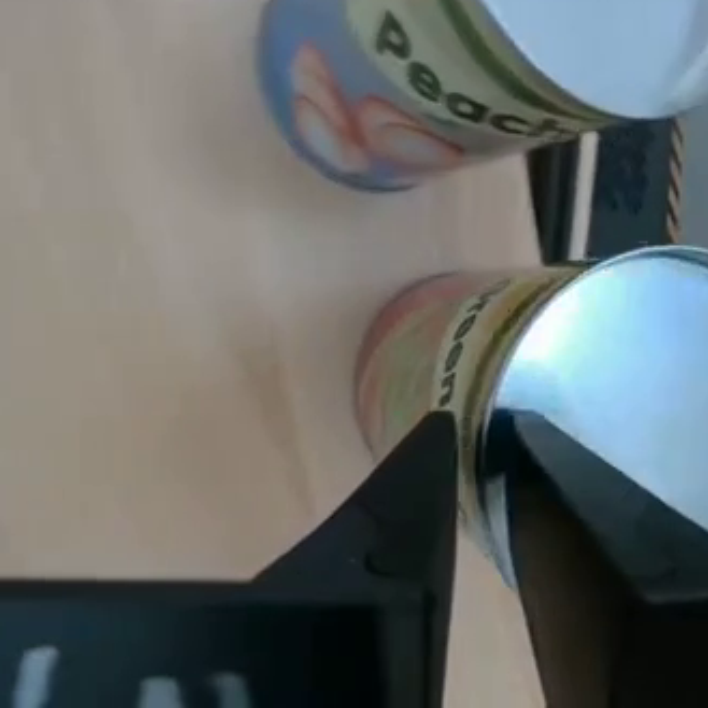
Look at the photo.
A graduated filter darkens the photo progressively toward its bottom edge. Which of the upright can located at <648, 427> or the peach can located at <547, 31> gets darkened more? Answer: The upright can
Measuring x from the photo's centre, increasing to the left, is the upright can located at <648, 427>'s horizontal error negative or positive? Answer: Negative
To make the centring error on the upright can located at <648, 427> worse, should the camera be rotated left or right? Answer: Left
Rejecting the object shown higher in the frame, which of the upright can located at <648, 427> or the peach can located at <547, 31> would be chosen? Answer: The upright can
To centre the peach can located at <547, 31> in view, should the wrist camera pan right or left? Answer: Right
